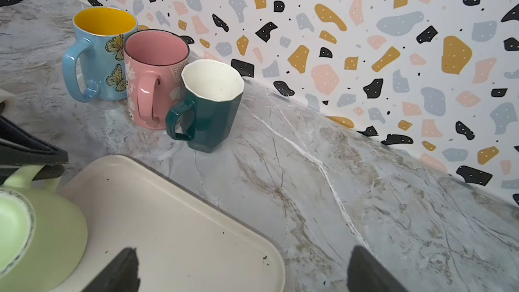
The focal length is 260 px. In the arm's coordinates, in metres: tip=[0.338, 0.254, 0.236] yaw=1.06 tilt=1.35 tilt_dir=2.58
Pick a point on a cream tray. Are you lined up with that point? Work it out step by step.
Cream tray: pixel (199, 244)
Where the gripper would land if it went straight down: below the picture
Gap right in the picture ≈ -0.006 m
Gap up in the picture ≈ 0.102 m
Picture right, in the arm's axes = (cos(yaw), sin(yaw)) = (cos(1.06), sin(1.06)) = (0.489, 0.872)
Picture up, in the arm's axes = (-sin(yaw), cos(yaw)) = (-0.872, 0.489)
Move = gap right × picture right + gap up × picture up = -0.006 × (0.489, 0.872) + 0.102 × (-0.872, 0.489) = (-0.092, 0.045) m
Goal = tip + move = (0.338, 0.254) + (-0.092, 0.045) = (0.246, 0.299) m
Distance to move = √((-0.092)² + 0.045²) = 0.102 m
Lined up (within 0.02 m)? 0.102 ≥ 0.02, so no
